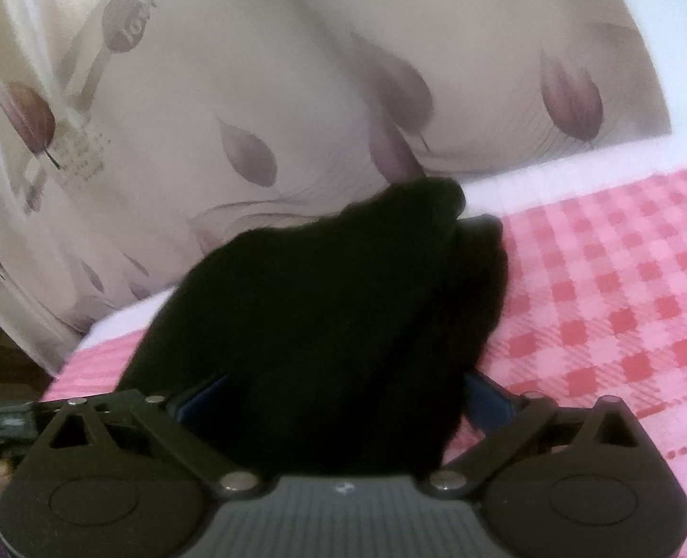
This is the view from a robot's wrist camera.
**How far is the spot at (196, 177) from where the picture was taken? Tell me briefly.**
About 0.38 m from the camera.

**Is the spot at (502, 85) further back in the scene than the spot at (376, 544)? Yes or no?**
yes

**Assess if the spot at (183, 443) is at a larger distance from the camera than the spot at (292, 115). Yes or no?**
no

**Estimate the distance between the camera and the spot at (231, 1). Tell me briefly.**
Close to 0.24 m.

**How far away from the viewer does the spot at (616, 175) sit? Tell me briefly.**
It's roughly 0.19 m from the lens.

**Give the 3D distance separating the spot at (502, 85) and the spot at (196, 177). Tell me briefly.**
Best guess: 0.34 m.

